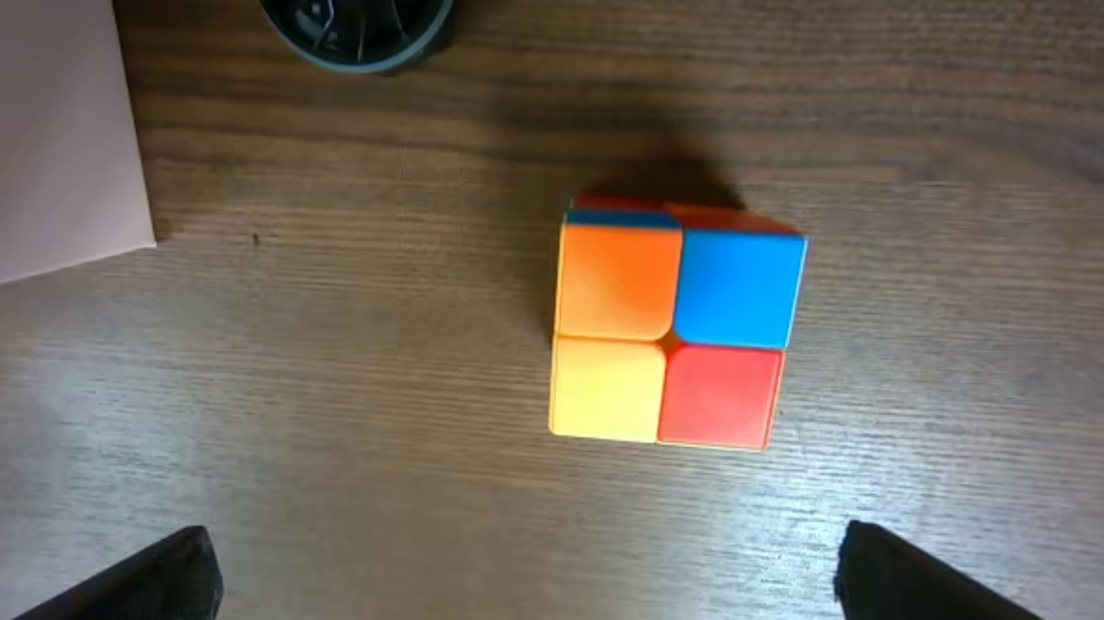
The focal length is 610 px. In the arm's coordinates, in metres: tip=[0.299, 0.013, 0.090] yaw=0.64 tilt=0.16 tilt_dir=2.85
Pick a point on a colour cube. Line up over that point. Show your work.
Colour cube: pixel (679, 272)
Spot straight below the gripper: (545, 355)
Gap right in the image ≈ 0.030 m
Gap up in the image ≈ 0.037 m
Image right, in the arm's axes = (cos(yaw), sin(yaw)) = (cos(0.64), sin(0.64)) = (0.802, 0.597)
Image up, in the arm's axes = (-sin(yaw), cos(yaw)) = (-0.597, 0.802)
Move = gap right * image right + gap up * image up = 0.030 * (0.802, 0.597) + 0.037 * (-0.597, 0.802) = (0.002, 0.048) m
New position = tip + move = (0.299, 0.013) + (0.002, 0.048) = (0.301, 0.061) m
Distance to move = sqrt(0.002^2 + 0.048^2) = 0.048 m
Lined up before moving (within 0.02 m)? 0.048 >= 0.02, so no
